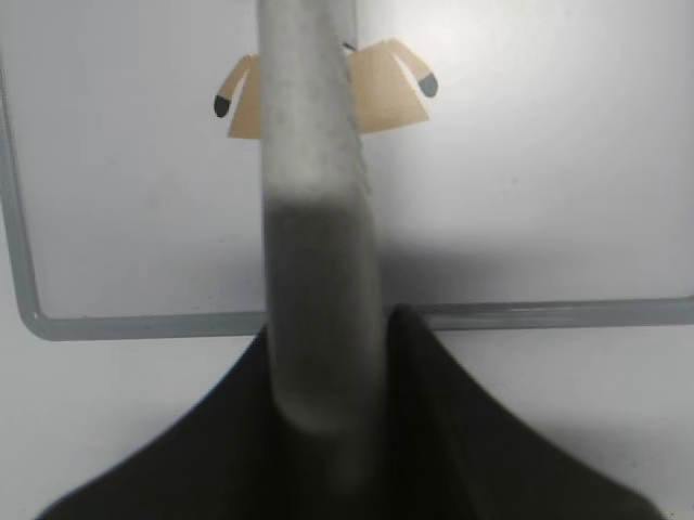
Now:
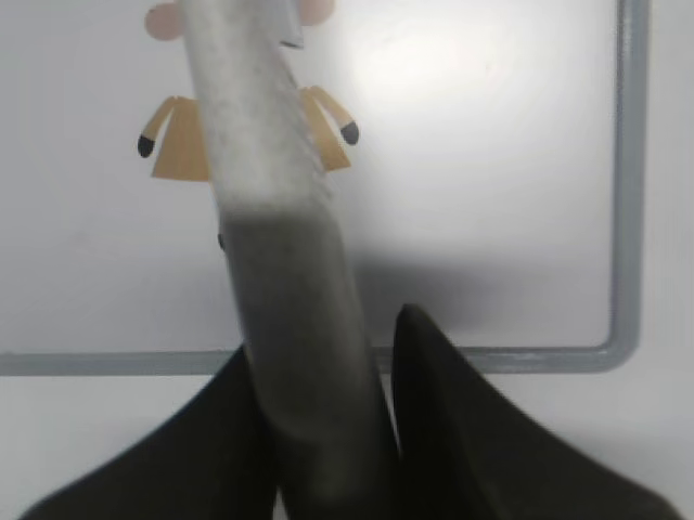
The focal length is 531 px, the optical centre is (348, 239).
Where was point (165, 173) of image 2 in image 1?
[240, 133]
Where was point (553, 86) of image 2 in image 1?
[639, 30]
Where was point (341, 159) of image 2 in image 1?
[418, 113]
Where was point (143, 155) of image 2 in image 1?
[219, 115]
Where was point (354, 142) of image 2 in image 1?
[432, 95]
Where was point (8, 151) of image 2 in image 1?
[82, 115]
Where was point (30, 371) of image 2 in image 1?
[108, 332]
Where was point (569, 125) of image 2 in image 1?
[655, 69]
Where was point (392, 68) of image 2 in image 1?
[472, 18]
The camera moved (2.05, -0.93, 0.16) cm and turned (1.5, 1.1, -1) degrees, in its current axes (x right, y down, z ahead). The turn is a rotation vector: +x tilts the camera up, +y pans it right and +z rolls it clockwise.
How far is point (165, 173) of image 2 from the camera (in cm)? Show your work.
Match in image 1: (240, 133)
Lens distortion: small
Without the rotation = (240, 133) rotated by (-1.5, -1.1, 1) degrees = (232, 145)
Shift in x = 232 - 165 = 67 px
Pixels from centre = 232 - 348 = -116 px
Depth = (focal length · move right - pixels from centre · move ahead) / shift = (531 · 2.05 - (-116) · 0.16) / 67 = (1088.55 - (-18.56)) / 67 = 1107.11 / 67 = 16.5 cm
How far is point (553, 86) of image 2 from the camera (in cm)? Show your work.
Match in image 1: (639, 30)
Lens distortion: small
Without the rotation = (639, 30) rotated by (-1.5, -1.1, 1) degrees = (627, 53)
Shift in x = 627 - 553 = 74 px
Pixels from centre = 627 - 348 = 279 px
Depth = (focal length · move right - pixels from centre · move ahead) / shift = (531 · 2.05 - 279 · 0.16) / 74 = (1088.55 - 44.64) / 74 = 1043.91 / 74 = 14.1 cm
